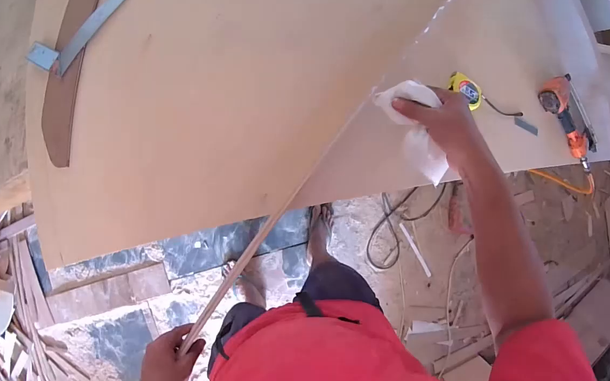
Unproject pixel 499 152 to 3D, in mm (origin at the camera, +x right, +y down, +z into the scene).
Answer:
(399, -95, 601)

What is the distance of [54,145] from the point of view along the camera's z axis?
1.499 feet

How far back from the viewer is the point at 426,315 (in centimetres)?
149.5

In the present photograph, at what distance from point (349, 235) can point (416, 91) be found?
3.572 feet

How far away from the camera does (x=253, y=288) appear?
1.342 metres

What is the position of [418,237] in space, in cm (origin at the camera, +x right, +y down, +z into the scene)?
(54.3, 21.2, 151.3)

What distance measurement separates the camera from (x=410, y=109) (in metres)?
0.418

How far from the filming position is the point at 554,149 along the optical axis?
62.1 centimetres

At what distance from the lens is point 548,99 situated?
60.0 cm

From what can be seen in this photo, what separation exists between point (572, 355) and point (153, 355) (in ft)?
1.800

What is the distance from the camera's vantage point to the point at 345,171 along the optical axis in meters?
0.525

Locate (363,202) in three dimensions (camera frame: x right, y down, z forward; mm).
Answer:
(262, 51, 1473)

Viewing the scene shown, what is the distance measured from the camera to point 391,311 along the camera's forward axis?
1473 mm

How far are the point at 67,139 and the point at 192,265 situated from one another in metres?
0.965

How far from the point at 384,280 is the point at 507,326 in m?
1.160

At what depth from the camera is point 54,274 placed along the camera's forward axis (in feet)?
4.028

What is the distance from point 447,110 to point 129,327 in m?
1.497

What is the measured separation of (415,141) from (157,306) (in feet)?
4.280
